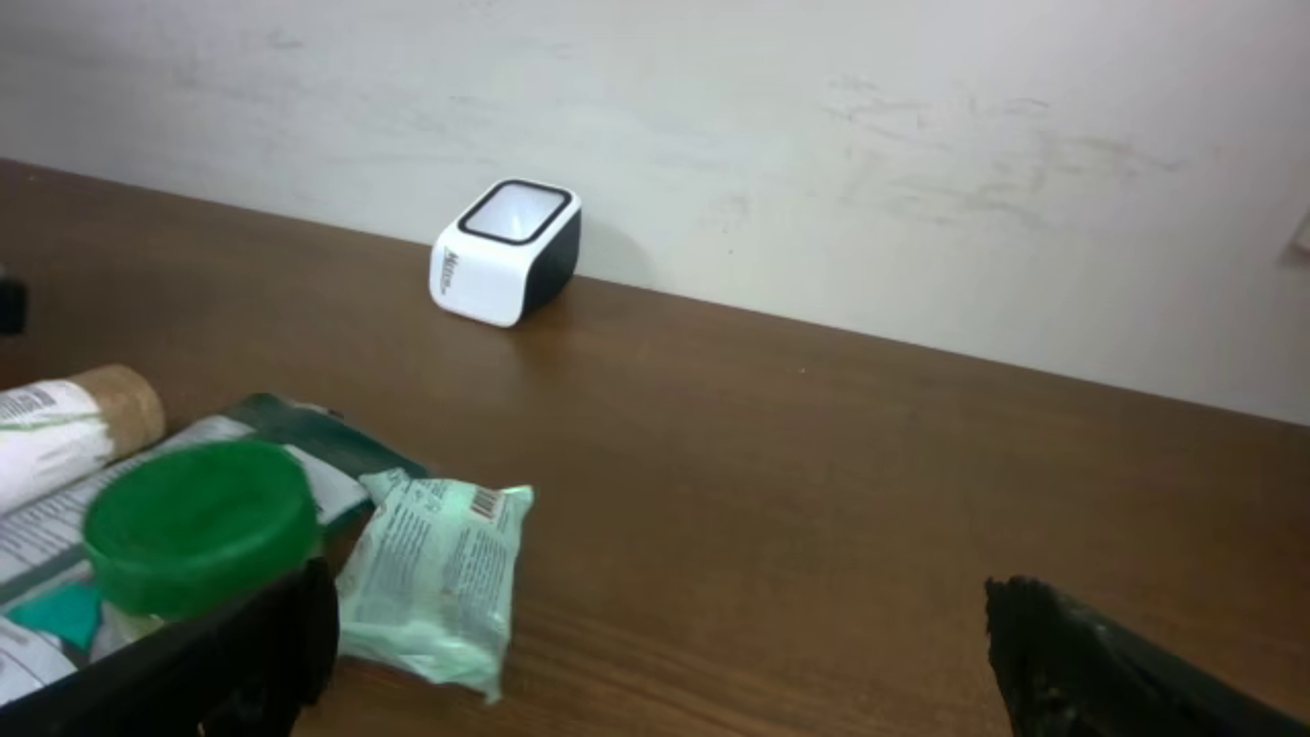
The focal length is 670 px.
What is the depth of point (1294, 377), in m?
0.532
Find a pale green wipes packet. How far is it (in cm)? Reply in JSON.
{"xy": [424, 582], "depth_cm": 25.9}
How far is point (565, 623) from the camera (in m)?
0.296
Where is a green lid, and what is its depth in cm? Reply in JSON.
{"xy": [197, 529], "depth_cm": 21.3}
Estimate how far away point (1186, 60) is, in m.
0.461
